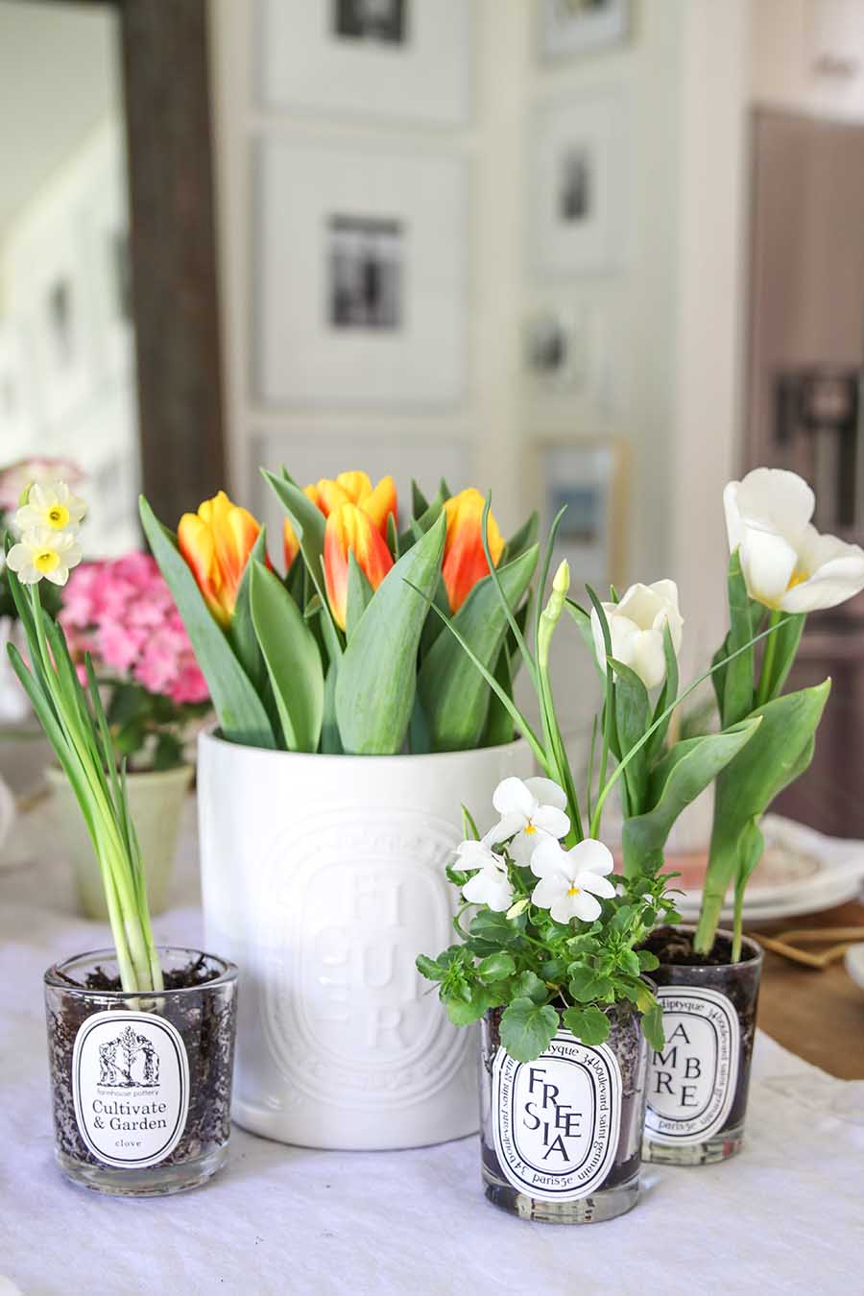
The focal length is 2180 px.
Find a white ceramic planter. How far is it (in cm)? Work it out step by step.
Position in the image: (342, 936)
Endpoints: (326, 757), (358, 1146)
Size in the image = √((358 - 326)² + (1146 - 757)²) = 390 px
Physical size ≈ 17.5 cm
Distance from the camera = focal length × physical size / size in the image = 2180 × 17.5 / 390 = 97.8 cm
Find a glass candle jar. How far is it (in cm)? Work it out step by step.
Position in the image: (140, 1070)
Endpoints: (135, 1195), (160, 948)
Size in the image = √((160 - 135)² + (1195 - 948)²) = 248 px
Physical size ≈ 10.5 cm
Distance from the camera = focal length × physical size / size in the image = 2180 × 10.5 / 248 = 92.3 cm
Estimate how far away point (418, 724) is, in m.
1.003
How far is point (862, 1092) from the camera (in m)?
1.045
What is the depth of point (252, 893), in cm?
98.3
